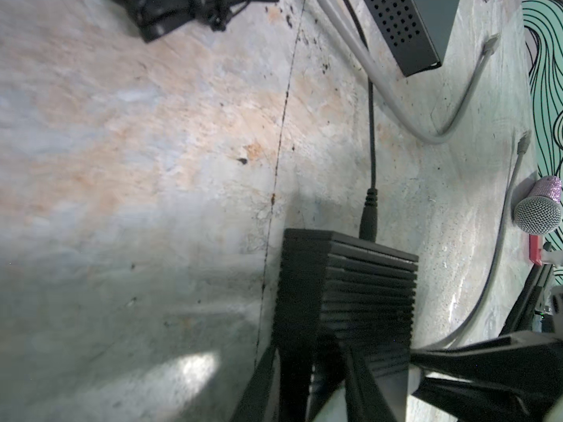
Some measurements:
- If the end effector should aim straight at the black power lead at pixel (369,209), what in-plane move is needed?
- right: 2.9 centimeters and up: 3.1 centimeters
